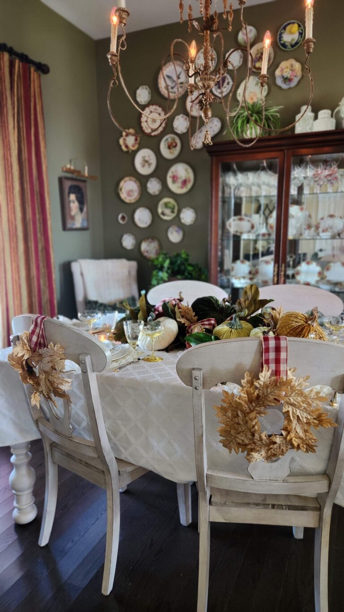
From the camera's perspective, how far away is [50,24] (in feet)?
9.81

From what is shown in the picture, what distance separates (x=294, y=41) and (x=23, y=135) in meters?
2.08

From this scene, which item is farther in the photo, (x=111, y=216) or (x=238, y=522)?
(x=111, y=216)

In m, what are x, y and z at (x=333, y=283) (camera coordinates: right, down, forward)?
(1.19, -0.17, 2.91)

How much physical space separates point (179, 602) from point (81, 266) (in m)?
2.47

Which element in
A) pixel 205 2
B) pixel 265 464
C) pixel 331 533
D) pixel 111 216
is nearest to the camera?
pixel 265 464

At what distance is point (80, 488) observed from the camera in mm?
1802

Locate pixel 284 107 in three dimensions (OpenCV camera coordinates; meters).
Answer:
(0.85, -1.51, 3.02)

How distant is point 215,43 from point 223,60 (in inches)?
86.8

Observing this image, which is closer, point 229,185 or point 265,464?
point 265,464

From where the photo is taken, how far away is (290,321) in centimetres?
118

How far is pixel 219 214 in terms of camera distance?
3000 mm

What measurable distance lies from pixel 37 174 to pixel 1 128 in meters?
0.41

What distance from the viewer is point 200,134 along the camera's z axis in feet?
10.6

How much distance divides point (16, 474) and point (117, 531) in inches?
19.9

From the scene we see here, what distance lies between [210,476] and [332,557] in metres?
0.73

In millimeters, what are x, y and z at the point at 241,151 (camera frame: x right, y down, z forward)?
(496, -1095, 2816)

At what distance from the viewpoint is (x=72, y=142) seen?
336 cm

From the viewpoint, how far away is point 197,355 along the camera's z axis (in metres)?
0.89

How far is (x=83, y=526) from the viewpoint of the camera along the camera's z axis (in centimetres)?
157

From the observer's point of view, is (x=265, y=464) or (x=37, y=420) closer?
(x=265, y=464)

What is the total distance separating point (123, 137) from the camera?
3.62 metres

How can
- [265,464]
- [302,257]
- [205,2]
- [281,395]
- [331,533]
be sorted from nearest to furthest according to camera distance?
[281,395] → [265,464] → [205,2] → [331,533] → [302,257]
